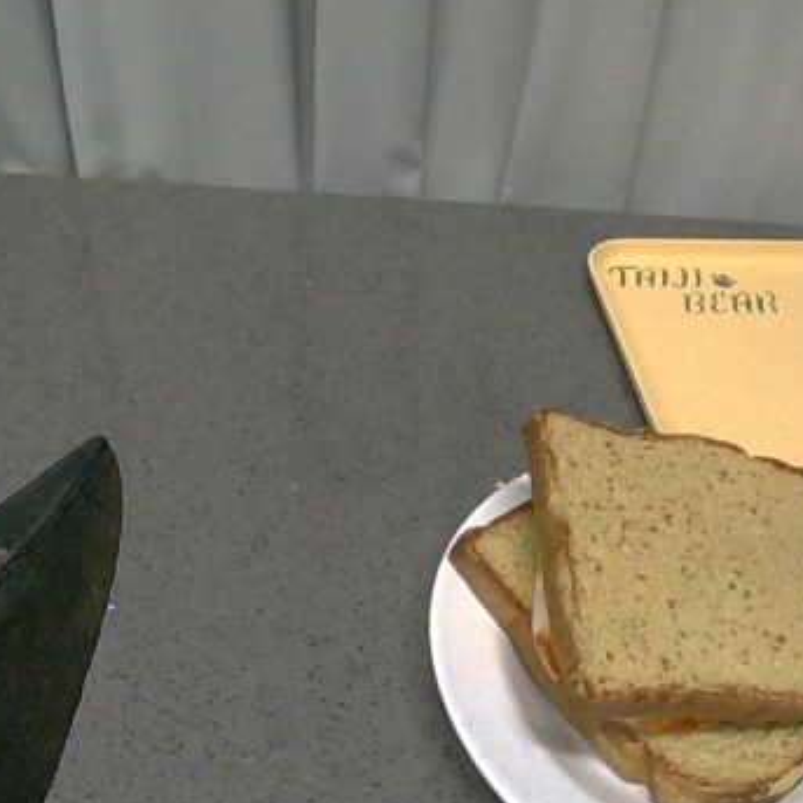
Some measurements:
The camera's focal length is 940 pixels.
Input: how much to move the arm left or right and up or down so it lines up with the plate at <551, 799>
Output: right by 34 millimetres and down by 231 millimetres
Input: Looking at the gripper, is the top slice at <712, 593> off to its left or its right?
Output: right
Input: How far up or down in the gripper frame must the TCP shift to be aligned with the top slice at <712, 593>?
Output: down by 194 millimetres
